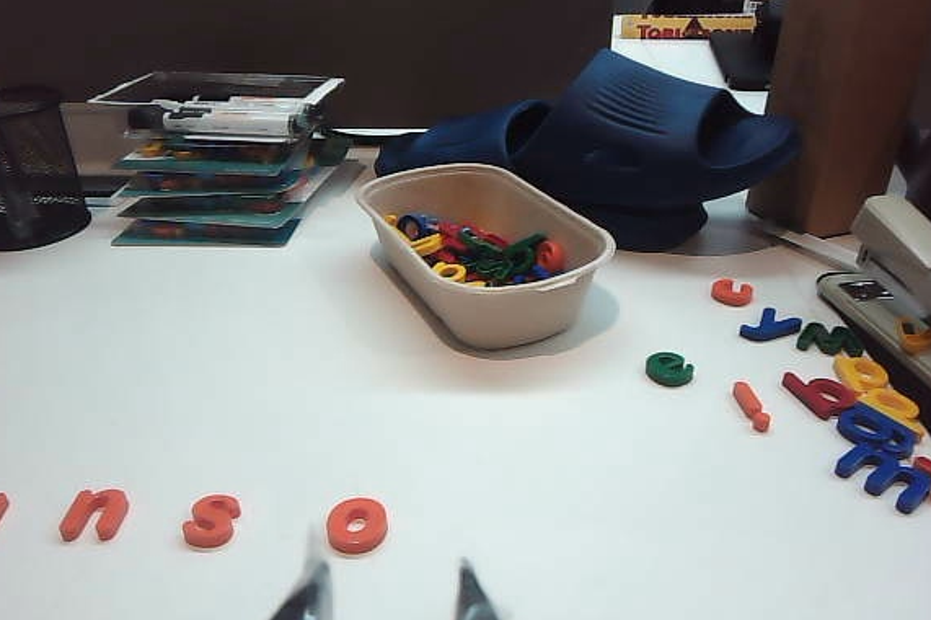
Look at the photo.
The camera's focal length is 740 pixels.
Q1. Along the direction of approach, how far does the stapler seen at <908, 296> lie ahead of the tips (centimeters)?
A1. 28.2 cm

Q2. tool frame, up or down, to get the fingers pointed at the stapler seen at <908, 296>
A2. down

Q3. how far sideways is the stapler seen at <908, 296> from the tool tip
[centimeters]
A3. right 24.3 cm

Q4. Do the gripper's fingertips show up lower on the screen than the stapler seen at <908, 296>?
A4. yes

